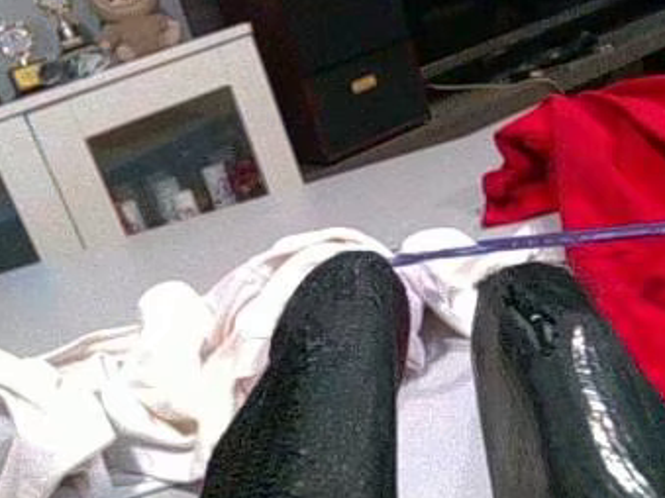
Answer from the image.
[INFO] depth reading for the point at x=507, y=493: 7.7 cm.
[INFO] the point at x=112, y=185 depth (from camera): 133.8 cm.
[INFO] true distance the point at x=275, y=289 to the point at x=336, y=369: 33.5 cm.
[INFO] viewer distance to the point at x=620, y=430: 6.3 cm.
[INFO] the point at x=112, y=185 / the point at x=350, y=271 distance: 130.5 cm.
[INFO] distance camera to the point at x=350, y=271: 9.1 cm.
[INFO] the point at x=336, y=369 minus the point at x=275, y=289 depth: -33.4 cm.
